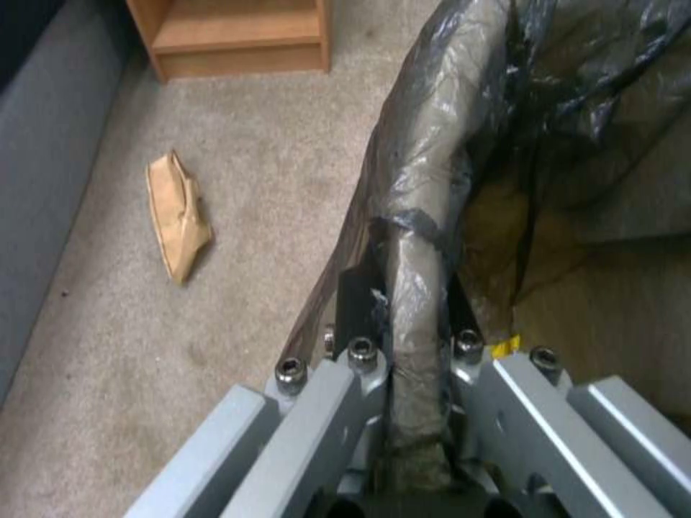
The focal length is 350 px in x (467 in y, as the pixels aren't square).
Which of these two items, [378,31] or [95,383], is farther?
[378,31]

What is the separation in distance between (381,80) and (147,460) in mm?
678

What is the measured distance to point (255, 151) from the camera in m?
0.702

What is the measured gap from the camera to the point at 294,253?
59.2 centimetres

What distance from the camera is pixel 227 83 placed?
2.624 feet

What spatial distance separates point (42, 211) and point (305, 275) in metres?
0.436

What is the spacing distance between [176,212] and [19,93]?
0.252 meters

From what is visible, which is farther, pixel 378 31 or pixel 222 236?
pixel 378 31

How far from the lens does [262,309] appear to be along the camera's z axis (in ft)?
1.802

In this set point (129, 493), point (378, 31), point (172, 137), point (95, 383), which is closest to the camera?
point (129, 493)

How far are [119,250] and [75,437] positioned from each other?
0.779ft

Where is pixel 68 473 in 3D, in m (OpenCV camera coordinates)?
(-0.367, 0.208, 0.464)

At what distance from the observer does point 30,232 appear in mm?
545

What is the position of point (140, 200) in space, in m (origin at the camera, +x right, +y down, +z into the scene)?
(-0.386, -0.090, 0.662)

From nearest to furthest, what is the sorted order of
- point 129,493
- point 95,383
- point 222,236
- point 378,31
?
point 129,493, point 95,383, point 222,236, point 378,31

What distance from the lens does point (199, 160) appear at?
0.700 metres

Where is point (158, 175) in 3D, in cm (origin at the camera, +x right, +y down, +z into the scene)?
(-33.4, -12.0, 62.9)

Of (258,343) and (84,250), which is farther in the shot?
(84,250)

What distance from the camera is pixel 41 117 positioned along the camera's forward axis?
0.565 m

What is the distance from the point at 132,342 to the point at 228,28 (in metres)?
0.542

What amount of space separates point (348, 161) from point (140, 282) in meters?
0.397

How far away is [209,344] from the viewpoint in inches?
20.86

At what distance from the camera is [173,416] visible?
48.7 cm
